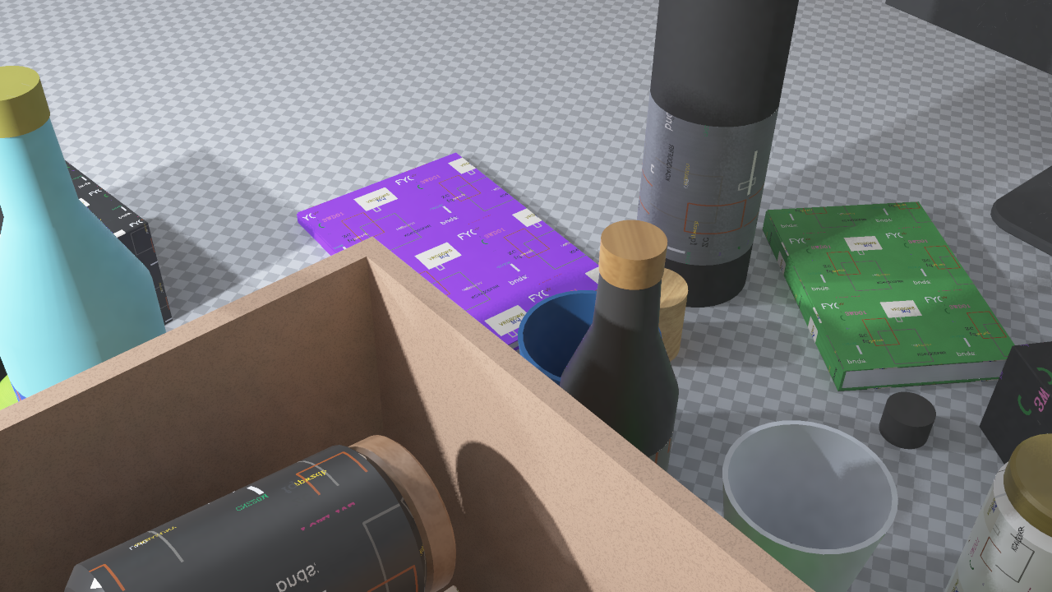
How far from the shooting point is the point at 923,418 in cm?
70.0

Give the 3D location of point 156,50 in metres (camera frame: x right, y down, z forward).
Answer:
(-0.373, -0.248, 1.105)

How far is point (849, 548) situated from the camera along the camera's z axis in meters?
0.538

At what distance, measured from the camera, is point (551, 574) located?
0.488 m

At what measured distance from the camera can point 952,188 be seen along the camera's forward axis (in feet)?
3.081

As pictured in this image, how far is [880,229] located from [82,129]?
0.698 m

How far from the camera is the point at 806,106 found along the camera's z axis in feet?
3.417

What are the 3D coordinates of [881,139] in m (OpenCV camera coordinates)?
(0.324, -0.143, 0.998)

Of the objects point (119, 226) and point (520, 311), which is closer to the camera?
point (119, 226)

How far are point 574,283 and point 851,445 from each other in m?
0.279

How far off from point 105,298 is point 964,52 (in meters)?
0.938

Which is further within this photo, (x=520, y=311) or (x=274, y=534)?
(x=520, y=311)

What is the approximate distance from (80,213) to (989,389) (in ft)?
1.933

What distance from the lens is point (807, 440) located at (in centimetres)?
60.7

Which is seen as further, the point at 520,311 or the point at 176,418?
the point at 520,311

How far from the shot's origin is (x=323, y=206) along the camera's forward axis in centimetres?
88.7

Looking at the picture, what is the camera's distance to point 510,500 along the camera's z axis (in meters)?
0.489

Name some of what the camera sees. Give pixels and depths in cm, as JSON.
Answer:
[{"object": "cylinder", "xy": [906, 420], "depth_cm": 69.9}, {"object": "jar", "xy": [297, 534], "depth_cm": 40.9}]
